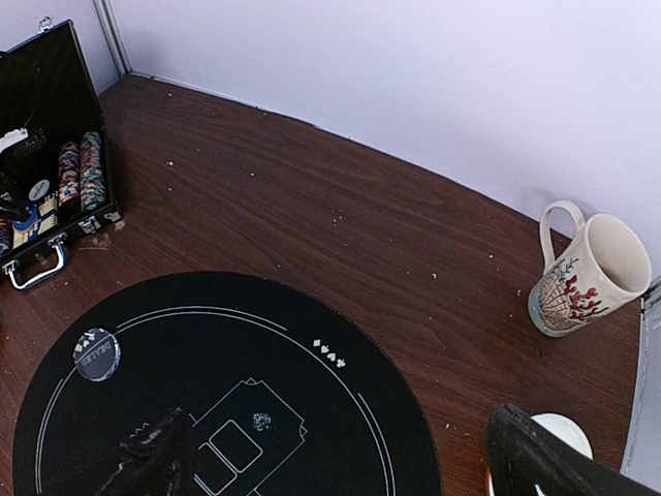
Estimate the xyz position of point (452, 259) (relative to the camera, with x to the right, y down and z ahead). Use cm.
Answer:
(14.4, 1.8, 41.3)

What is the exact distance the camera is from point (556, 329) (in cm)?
33.8

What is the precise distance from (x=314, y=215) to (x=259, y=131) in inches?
7.60

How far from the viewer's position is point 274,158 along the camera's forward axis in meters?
0.498

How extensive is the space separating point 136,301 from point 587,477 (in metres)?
0.427

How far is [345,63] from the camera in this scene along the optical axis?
440 mm

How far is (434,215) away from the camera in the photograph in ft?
1.477

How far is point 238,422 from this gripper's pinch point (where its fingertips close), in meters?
0.258

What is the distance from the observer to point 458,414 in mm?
313

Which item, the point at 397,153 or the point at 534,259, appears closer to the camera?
the point at 534,259

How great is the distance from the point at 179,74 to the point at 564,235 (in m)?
0.762

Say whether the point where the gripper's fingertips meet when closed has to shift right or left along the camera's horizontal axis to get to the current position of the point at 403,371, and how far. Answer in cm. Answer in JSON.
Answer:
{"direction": "right", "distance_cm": 6.8}

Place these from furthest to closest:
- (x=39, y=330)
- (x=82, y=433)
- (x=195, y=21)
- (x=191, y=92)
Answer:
1. (x=191, y=92)
2. (x=195, y=21)
3. (x=39, y=330)
4. (x=82, y=433)

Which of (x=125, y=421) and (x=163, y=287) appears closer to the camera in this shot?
(x=125, y=421)

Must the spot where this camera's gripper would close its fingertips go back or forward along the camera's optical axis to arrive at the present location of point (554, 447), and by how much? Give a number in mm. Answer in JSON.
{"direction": "back", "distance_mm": 31}

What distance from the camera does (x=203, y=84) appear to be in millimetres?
605

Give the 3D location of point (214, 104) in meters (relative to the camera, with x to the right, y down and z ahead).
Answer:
(-0.218, -0.253, 0.576)

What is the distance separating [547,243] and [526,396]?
17.4 centimetres

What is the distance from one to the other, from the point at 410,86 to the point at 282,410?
0.410 metres

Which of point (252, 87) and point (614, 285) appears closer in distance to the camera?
point (614, 285)

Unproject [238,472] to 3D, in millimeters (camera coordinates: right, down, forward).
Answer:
(-91, 214, 274)

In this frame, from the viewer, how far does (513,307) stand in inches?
14.94

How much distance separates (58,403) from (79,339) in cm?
8.3

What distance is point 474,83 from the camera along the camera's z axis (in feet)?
1.217

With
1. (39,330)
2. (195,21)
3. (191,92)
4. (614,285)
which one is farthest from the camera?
(191,92)

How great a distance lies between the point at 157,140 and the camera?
523mm

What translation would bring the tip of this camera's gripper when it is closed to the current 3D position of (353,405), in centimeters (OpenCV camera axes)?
(1.7, 10.1, 22.4)
